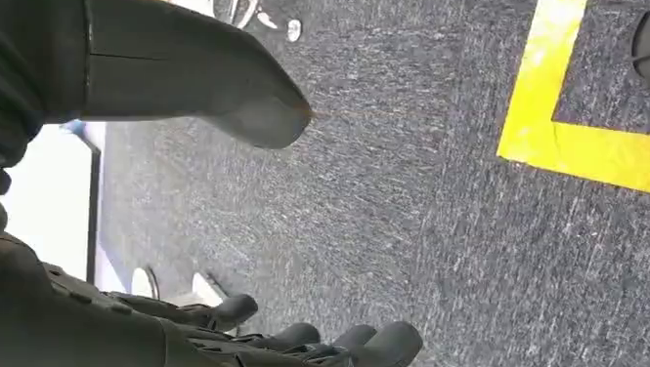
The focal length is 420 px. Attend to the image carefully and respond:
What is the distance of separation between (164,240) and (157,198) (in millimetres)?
180

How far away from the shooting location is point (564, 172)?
539 millimetres

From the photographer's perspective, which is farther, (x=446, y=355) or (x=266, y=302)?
(x=266, y=302)

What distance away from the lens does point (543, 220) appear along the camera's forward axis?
55.8cm

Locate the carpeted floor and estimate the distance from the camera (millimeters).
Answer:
[473,262], 634 millimeters

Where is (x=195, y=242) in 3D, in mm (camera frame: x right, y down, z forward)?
(-452, 206, 1437)

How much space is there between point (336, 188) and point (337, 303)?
0.237 m

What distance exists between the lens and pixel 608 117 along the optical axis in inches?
19.83

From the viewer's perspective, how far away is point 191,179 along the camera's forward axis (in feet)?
4.694

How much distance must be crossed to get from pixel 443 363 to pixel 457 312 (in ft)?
0.303

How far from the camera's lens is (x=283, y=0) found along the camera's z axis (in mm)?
976

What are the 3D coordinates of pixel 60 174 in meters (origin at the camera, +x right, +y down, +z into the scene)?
(-1.687, -0.060, 2.594)

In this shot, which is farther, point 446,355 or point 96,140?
point 96,140

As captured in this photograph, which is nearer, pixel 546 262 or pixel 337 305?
pixel 546 262

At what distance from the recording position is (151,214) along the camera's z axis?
1.786 m

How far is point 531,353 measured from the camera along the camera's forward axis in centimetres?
57.0

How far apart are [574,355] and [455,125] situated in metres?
0.347

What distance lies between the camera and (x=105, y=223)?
249.5 centimetres
